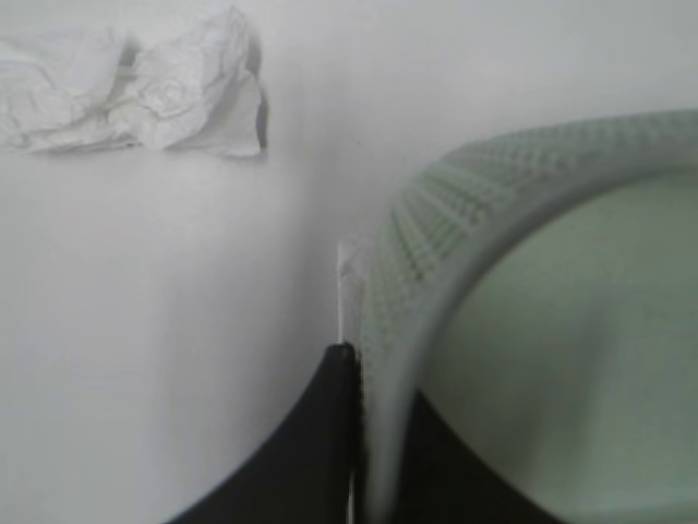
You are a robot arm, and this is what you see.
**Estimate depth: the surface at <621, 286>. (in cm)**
15.5 centimeters

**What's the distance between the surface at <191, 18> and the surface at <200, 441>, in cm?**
15.4 centimeters

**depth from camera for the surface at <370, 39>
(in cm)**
19.0 centimeters

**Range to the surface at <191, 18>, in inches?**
7.2 inches

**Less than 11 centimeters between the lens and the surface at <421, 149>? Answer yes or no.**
no

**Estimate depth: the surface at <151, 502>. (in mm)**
209 millimeters

